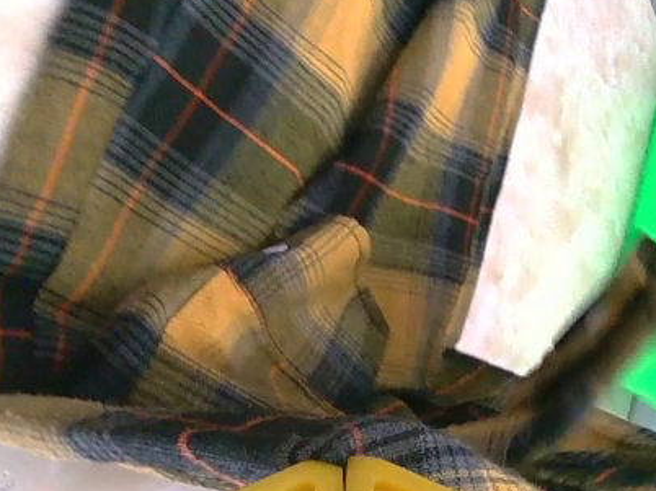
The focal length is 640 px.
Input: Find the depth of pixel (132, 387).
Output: Its depth is about 21.4 cm.
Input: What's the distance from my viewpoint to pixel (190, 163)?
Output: About 23.7 cm from the camera.
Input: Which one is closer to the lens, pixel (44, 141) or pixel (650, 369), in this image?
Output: I'd say pixel (44, 141).
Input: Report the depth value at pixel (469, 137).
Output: Depth: 34.5 cm.
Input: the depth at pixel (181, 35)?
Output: 22.8 cm.
